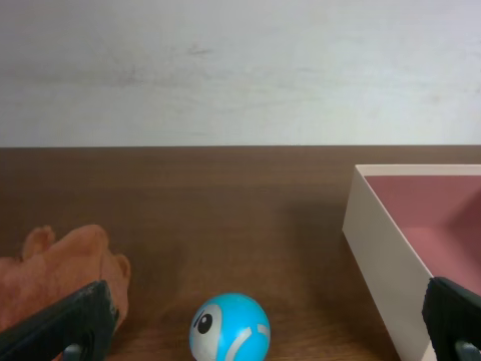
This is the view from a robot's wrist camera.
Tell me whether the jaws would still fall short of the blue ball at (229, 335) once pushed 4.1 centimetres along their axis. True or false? True.
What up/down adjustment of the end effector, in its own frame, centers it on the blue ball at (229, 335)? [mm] Down by 115 millimetres.
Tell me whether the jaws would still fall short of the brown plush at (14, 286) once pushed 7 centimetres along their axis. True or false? True.
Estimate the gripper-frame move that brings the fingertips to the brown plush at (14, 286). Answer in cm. Left by 17.7 centimetres, then down by 9.0 centimetres, then forward by 9.6 centimetres.
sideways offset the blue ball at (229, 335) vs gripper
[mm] Left by 28 millimetres.
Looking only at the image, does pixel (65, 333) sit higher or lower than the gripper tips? Lower.
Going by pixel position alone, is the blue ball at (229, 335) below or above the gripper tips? Below.
